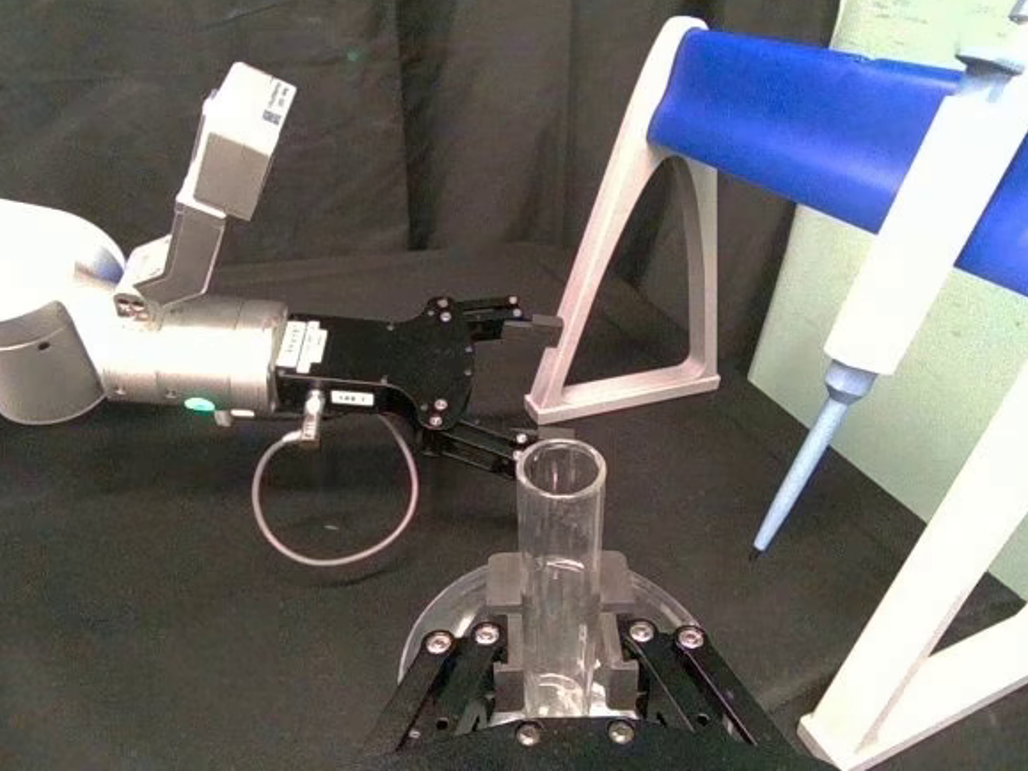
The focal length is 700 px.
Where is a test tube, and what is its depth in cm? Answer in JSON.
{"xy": [560, 469], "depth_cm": 13.9}
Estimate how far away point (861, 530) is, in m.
0.442
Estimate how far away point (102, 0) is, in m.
0.607
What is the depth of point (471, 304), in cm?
39.8
